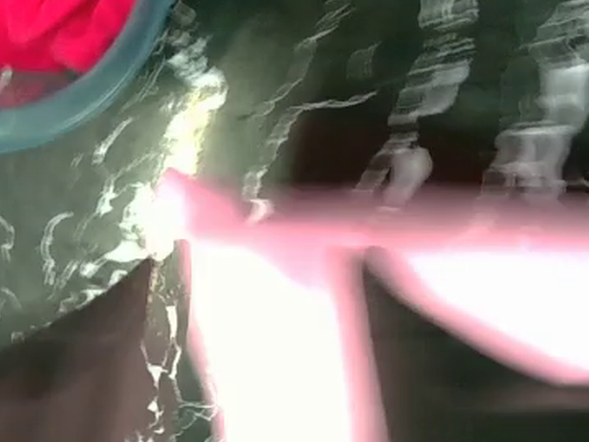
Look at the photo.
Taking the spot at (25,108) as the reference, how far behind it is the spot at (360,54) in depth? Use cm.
6.2 cm

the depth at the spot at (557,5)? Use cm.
27.5 cm

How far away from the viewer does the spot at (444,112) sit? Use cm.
29.0 cm

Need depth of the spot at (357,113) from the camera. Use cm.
29.3 cm

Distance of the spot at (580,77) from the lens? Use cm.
28.2 cm

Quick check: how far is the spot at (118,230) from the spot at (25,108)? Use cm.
10.2 cm

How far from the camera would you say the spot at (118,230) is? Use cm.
31.6 cm

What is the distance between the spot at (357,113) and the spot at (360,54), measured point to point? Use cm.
2.7 cm

